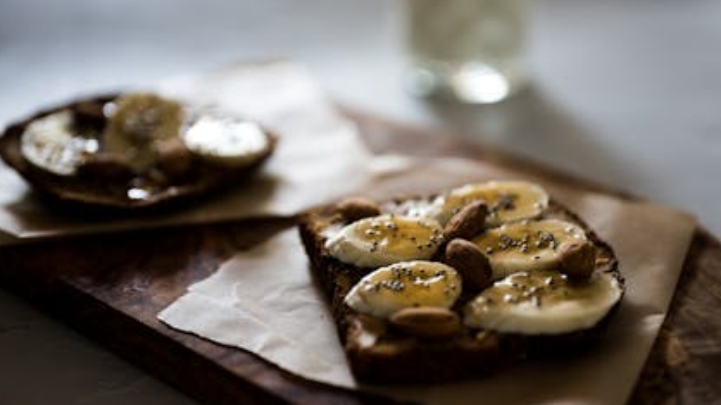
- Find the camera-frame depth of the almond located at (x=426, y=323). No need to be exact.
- About 48 cm from the camera.
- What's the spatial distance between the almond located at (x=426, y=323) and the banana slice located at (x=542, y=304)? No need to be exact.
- Straight line: 4 cm.
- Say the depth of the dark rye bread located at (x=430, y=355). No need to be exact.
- Approximately 47 cm.
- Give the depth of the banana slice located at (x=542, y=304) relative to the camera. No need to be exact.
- Maybe 49 cm.
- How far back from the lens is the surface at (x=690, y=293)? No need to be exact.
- 53 cm from the camera.
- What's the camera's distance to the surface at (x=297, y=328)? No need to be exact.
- It's roughly 51 cm from the lens.
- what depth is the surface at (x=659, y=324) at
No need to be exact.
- About 50 cm from the camera.
